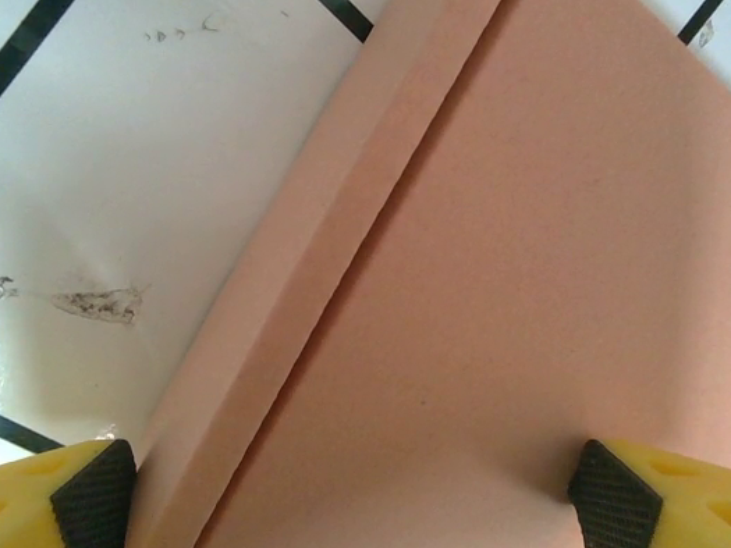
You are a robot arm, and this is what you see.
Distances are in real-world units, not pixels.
| the spot at pixel (376, 150)–the spot at pixel (273, 99) distance | 3.7 cm |
| real distance the spot at pixel (386, 319) to the spot at pixel (6, 313) | 6.9 cm |
| direct distance the spot at pixel (333, 252)–the spot at pixel (578, 66) | 4.8 cm |
| measured depth of the spot at pixel (376, 150) | 7.2 cm |
| camera depth of the spot at pixel (6, 313) | 9.5 cm |
| the spot at pixel (333, 252) depth value | 7.3 cm |
| distance camera to the spot at pixel (273, 99) | 10.1 cm |
